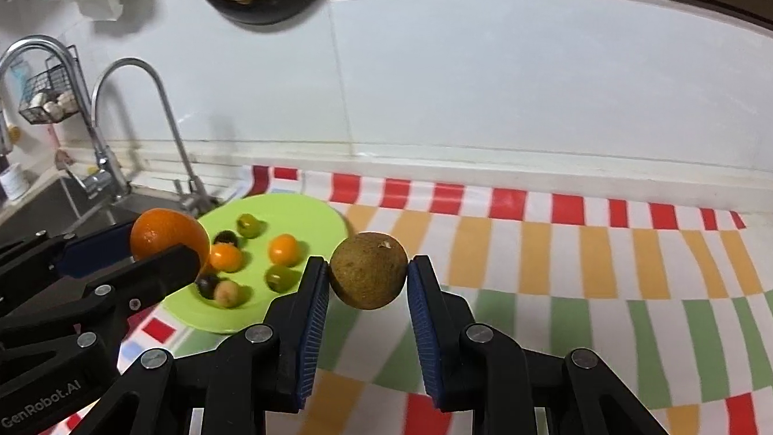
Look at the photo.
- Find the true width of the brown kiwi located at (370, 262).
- 25 millimeters.
